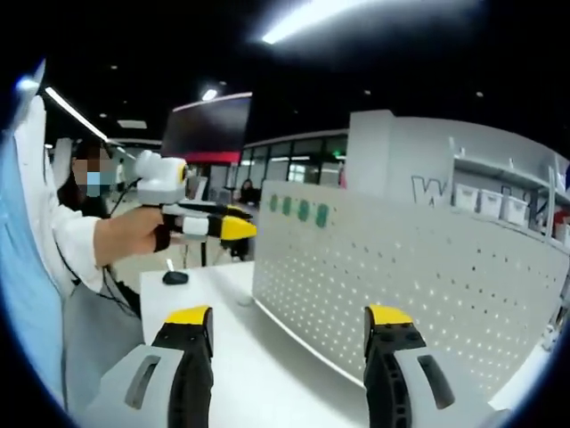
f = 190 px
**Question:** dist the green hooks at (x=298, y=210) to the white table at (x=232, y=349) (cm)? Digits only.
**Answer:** 35.3

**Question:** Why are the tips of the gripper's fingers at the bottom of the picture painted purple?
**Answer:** The fingertips at the bottom are yellow, not purple.

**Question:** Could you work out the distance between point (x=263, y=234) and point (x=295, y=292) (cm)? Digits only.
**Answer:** 18.1

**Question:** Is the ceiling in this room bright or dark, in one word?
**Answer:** Dark

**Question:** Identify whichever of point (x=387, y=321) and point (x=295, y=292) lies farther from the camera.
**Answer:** point (x=295, y=292)

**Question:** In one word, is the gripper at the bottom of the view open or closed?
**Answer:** Open

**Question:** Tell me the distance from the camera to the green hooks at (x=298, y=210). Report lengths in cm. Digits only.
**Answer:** 40.6

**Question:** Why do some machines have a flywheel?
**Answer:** A flywheel stores rotational energy and helps keep the machine's speed steady.

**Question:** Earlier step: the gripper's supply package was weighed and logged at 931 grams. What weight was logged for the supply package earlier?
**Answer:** 931 grams

